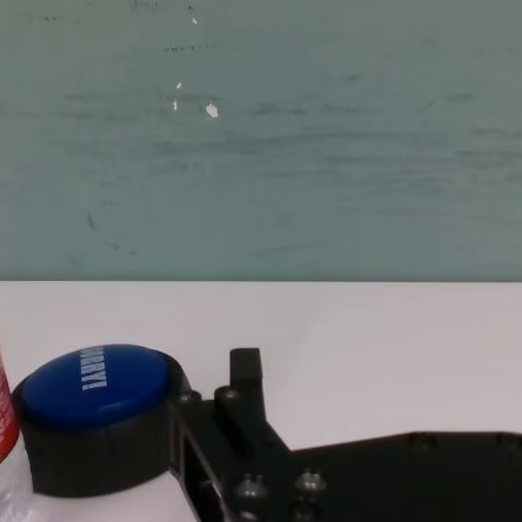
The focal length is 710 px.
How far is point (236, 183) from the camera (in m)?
0.501
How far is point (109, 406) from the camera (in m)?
0.293
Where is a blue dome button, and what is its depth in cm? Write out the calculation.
Location: (98, 386)
Edges: (22, 397), (167, 376)
Size in pixels = sqrt((167 - 22)**2 + (397 - 376)**2) = 147 px
Real size ~ 6.3 cm
Distance from the camera = focal length * real size / size in pixels = 710 * 6.3 / 147 = 30.4 cm
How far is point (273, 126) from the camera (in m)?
0.480
